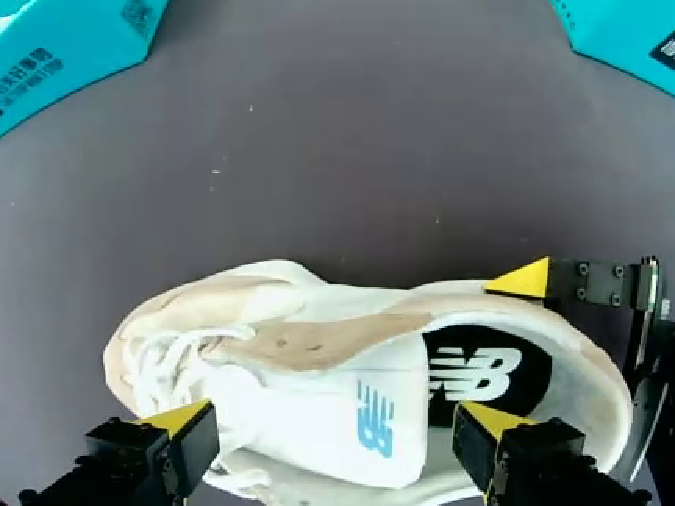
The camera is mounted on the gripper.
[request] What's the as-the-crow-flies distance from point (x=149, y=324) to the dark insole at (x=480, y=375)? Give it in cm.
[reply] 18.1 cm
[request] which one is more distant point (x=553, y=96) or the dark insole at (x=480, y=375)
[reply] point (x=553, y=96)
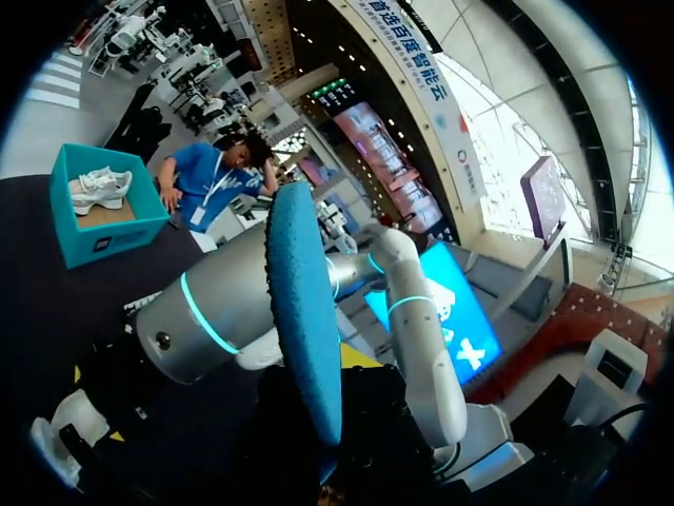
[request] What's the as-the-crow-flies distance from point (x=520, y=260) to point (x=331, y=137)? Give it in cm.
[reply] 564.8 cm
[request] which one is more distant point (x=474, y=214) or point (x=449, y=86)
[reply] point (x=474, y=214)
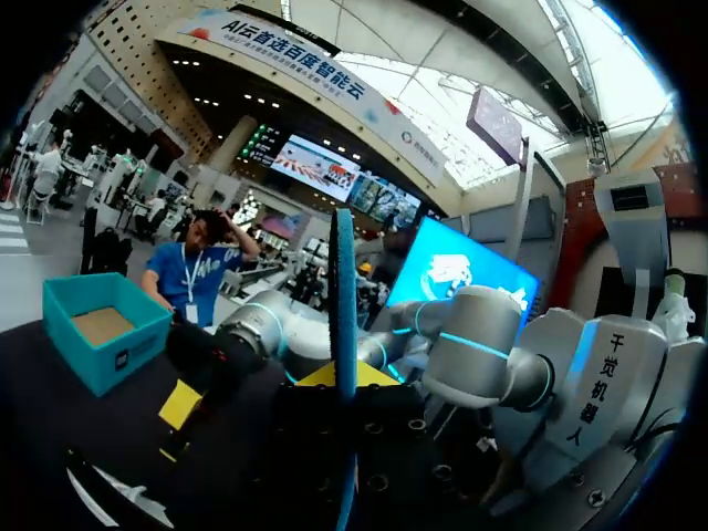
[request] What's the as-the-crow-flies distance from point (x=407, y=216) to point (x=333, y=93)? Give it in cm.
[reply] 479.5 cm
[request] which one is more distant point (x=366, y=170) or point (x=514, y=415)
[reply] point (x=366, y=170)
